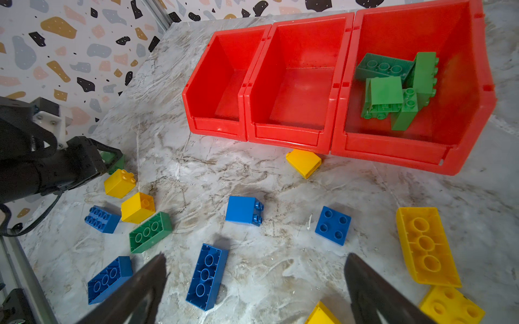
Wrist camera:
<question>Trimming the image from the top edge downward, which of the yellow block at (305,161) or the long green brick at (155,228) stays visible longer?</question>
<answer>the long green brick</answer>
<question>If this image were rotated 180 degrees, on which side of the yellow block at (305,161) would the yellow square brick at (119,184) be, right or left?</question>
<answer>right</answer>
<question>Is the statement 'the yellow square brick at (119,184) is to the right of the gripper, as the camera sees it' true or false?</question>
<answer>false</answer>
<question>If this photo were mirrored by mistake, on which side of the long green brick at (155,228) would the yellow block at (305,161) appear, left or right?</question>
<answer>left</answer>
<question>If the image were displayed upside down on a monitor, which of the long green brick at (155,228) or the yellow block at (305,161) would a viewer see further up the screen?</question>
<answer>the long green brick</answer>
